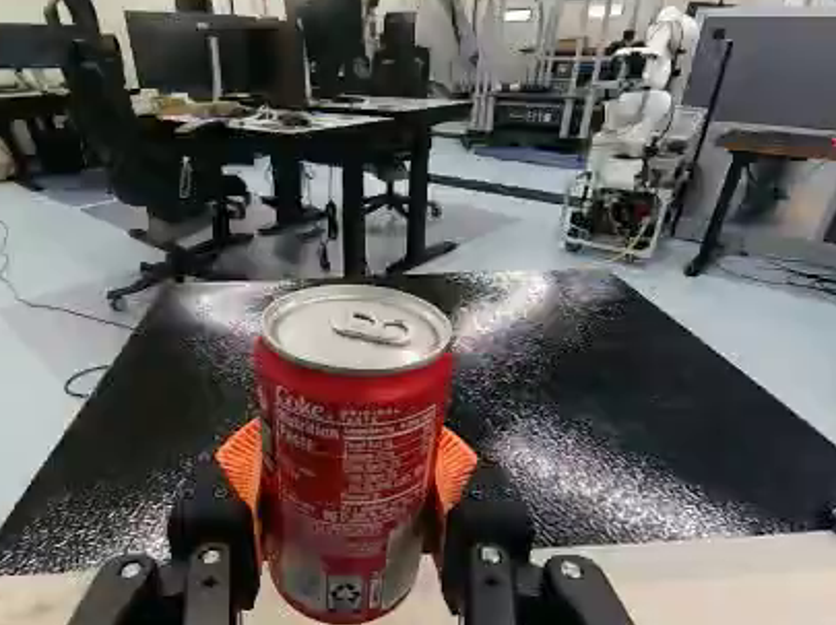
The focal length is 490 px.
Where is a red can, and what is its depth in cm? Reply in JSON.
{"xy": [354, 362], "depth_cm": 12.9}
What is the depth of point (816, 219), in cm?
251.8
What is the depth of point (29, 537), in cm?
24.6
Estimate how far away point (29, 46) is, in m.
3.801
